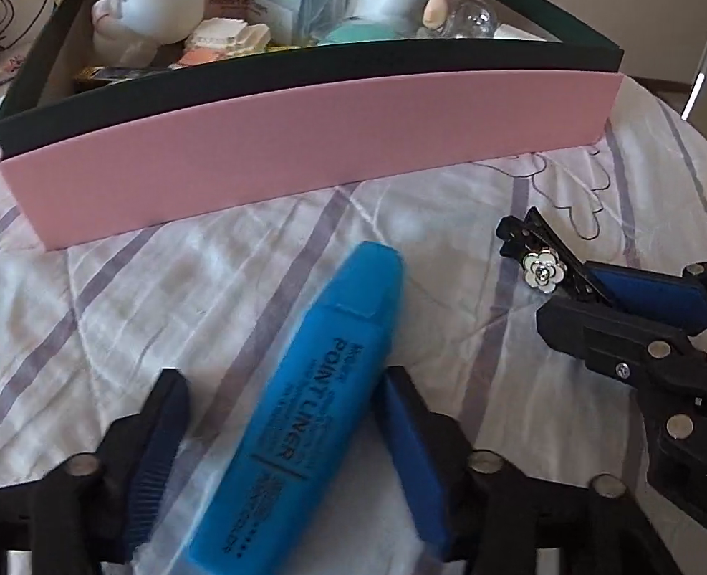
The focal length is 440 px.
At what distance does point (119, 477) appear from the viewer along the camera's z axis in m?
0.069

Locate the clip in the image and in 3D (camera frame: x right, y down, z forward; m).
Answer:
(541, 260), at (0.063, -0.008, 0.139)

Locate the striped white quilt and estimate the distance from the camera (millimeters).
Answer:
(3, 339), 110 millimeters

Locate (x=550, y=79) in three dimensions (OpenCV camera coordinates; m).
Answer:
(0.089, -0.087, 0.163)

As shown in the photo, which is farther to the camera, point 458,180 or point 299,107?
point 458,180

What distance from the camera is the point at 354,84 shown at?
5.32 inches

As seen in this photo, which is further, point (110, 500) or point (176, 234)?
point (176, 234)

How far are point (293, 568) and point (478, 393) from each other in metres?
0.069

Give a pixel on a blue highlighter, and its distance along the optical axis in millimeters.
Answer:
[311, 425], 99 millimeters

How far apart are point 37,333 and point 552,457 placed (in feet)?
0.531

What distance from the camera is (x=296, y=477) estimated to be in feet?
0.304

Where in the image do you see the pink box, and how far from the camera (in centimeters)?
(311, 145), 14.9 centimeters

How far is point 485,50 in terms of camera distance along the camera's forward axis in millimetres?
144

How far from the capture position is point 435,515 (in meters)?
0.074

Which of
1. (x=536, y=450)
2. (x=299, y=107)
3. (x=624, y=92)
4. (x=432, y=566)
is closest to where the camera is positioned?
(x=432, y=566)

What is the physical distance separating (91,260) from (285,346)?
7.7cm

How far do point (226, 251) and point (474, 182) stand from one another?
0.105 meters

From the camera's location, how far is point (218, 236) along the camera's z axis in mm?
147

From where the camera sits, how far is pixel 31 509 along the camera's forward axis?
0.178ft

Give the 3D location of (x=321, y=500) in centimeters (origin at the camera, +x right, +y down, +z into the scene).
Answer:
(-0.6, 5.3, 10.0)

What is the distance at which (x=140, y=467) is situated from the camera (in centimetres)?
7.5
